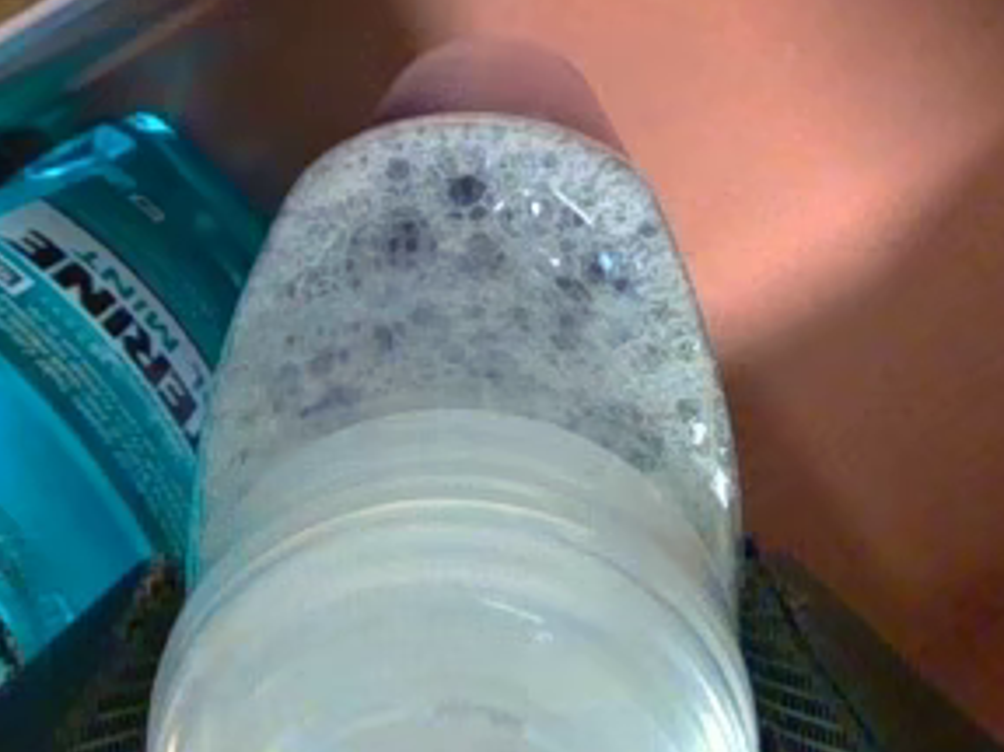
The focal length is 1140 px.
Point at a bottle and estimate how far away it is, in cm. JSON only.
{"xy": [453, 666], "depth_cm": 7.0}
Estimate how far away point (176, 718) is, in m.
0.074
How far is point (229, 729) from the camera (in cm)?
7.2
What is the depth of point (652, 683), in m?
0.071
